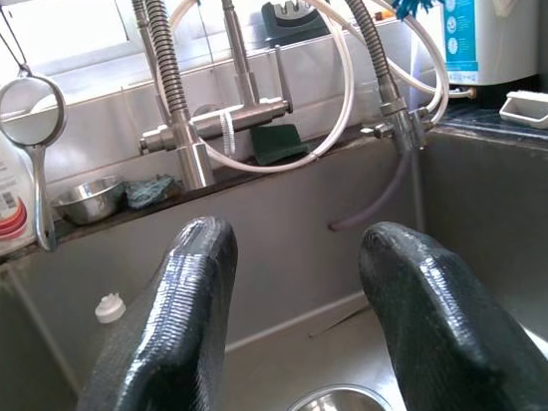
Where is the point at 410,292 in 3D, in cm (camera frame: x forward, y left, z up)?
(7.3, -2.5, -1.6)

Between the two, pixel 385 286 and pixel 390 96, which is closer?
pixel 385 286

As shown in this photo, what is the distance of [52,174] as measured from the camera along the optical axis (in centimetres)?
47.7

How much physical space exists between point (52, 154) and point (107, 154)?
61 millimetres

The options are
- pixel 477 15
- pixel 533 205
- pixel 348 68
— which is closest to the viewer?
pixel 533 205

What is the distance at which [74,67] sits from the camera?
54.1cm

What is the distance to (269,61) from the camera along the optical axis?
0.50 metres

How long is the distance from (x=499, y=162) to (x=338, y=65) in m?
0.25

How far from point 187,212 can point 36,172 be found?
17.2cm

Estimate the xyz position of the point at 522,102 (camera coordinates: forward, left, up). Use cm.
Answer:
(42.1, -26.0, 10.8)

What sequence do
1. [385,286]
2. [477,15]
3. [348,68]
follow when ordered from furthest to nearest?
[348,68], [477,15], [385,286]

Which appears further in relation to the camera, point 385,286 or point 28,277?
point 28,277

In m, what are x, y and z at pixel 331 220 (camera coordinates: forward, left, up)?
(0.549, -0.077, -0.022)

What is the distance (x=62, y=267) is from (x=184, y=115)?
27.8cm

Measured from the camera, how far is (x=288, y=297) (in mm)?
566

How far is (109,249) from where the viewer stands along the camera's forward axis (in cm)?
46.6

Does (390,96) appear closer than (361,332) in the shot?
Yes

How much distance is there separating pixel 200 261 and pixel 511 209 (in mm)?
438

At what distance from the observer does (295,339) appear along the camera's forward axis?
21.85 inches

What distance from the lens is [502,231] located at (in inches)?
17.42

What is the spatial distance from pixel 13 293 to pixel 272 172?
317 mm

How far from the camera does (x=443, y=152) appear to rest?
49.3cm

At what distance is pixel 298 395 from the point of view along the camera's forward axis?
47.5 centimetres
